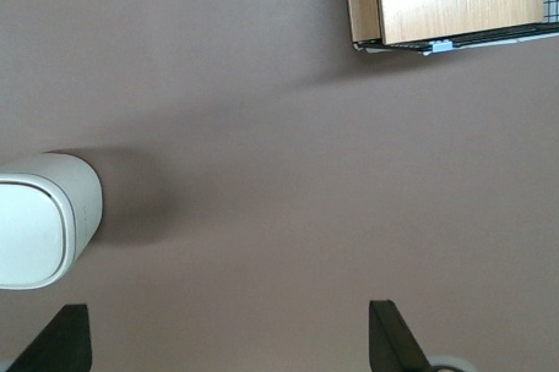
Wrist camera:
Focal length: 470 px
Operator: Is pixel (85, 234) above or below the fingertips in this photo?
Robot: above
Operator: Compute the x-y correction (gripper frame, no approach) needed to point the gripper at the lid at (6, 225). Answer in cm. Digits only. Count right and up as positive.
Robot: [-26.5, -8.6]
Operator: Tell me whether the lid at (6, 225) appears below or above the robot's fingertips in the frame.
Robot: above
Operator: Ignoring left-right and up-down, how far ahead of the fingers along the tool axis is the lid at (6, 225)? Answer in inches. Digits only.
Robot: 13.1
